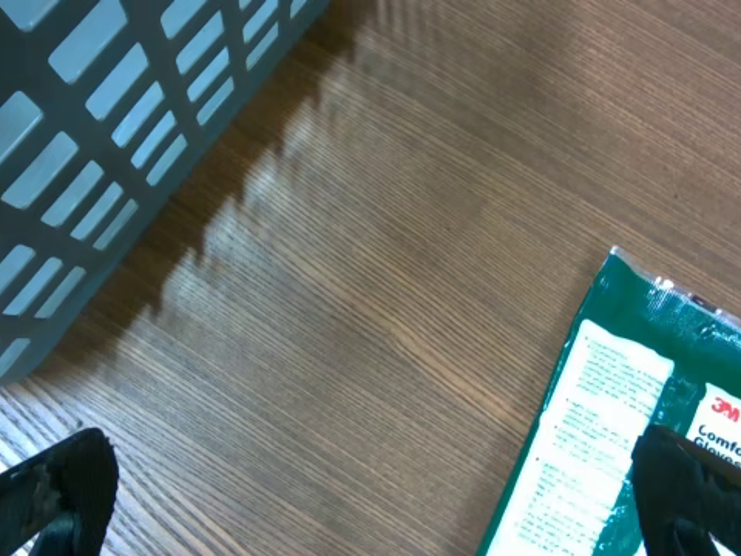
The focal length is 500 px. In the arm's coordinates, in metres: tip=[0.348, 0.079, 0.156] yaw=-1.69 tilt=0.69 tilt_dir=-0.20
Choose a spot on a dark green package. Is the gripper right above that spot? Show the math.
Dark green package: pixel (666, 363)
Spot straight below the gripper: (353, 417)
Error right in the image ≈ 0.166 m
Error up in the image ≈ 0.030 m
Image right, in the arm's axes = (cos(yaw), sin(yaw)) = (cos(-1.69), sin(-1.69)) = (-0.119, -0.993)
Image up, in the arm's axes = (-sin(yaw), cos(yaw)) = (0.993, -0.119)
Move = error right × image right + error up × image up = 0.166 × (-0.119, -0.993) + 0.030 × (0.993, -0.119) = (0.010, -0.168) m
Target = tip + move = (0.348, 0.079) + (0.010, -0.168) = (0.358, -0.089) m
Distance to move = √(0.010² + (-0.168)²) = 0.168 m
Lined up (within 0.02 m)? 0.168 ≥ 0.02, so no
